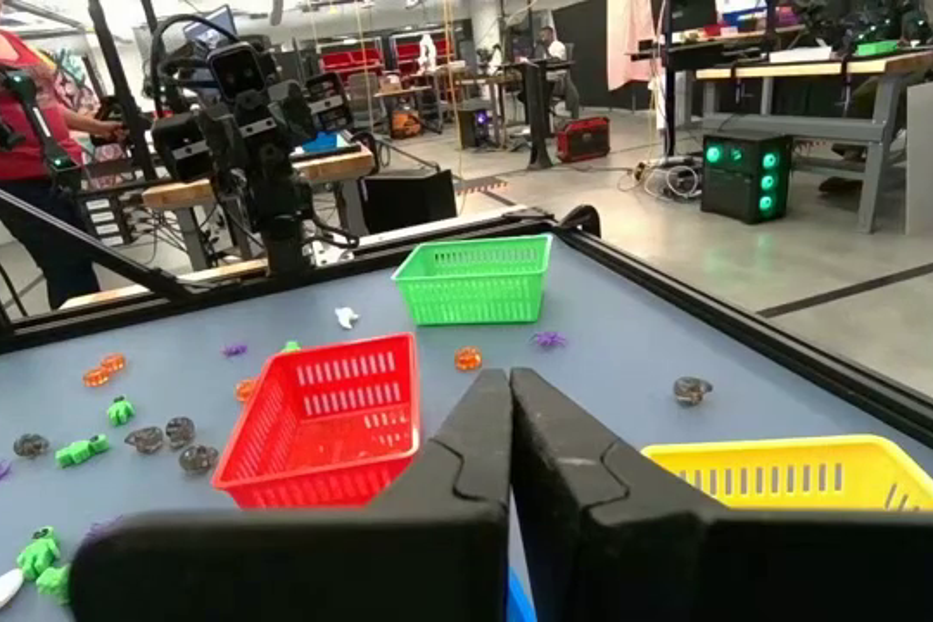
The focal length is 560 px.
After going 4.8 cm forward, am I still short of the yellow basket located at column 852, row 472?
yes
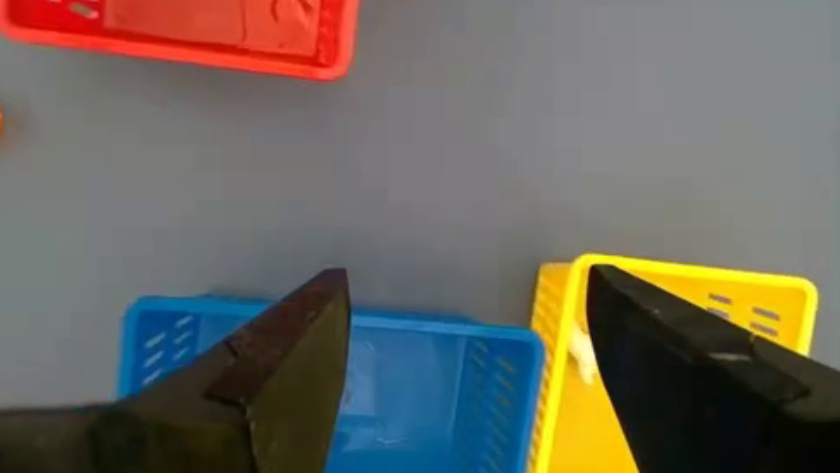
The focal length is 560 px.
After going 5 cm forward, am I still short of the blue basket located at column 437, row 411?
yes
